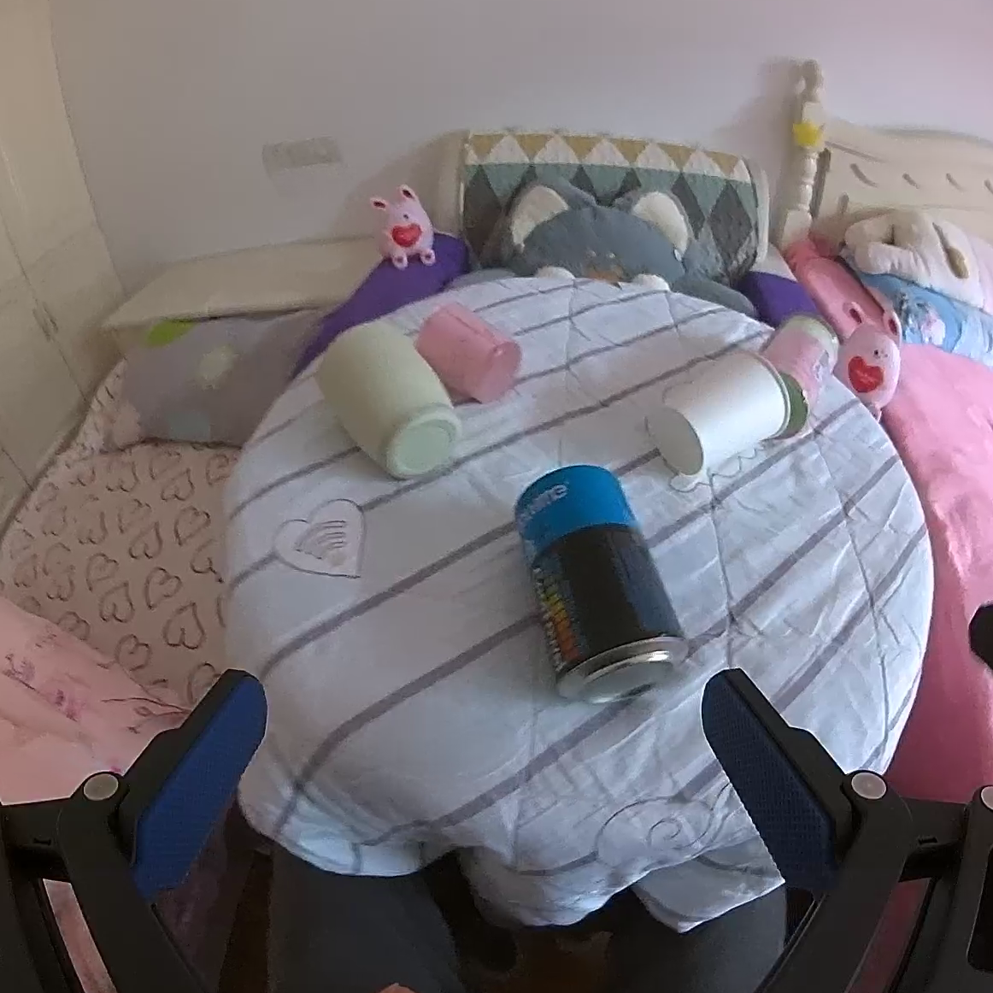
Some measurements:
To make space for a caption beside the white paper cup @ column 728, row 411, away from the pink cup @ column 469, row 351, should the image be padded on the right or left edge? Return JSON.
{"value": "right"}

In the camera image, is it false that the white paper cup @ column 728, row 411 isn't on the pale green cup @ column 390, row 405's left? Return JSON.
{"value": "no"}

Taking the top-left corner as the origin, which would have the maximum y pixel coordinate, the pale green cup @ column 390, row 405 or the grey plush? Return JSON.
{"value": "the pale green cup"}

If the gripper were directly over the grey plush but should be over the pale green cup @ column 390, row 405, which way should it shift to correct the error, right or left? Return JSON.
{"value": "left"}

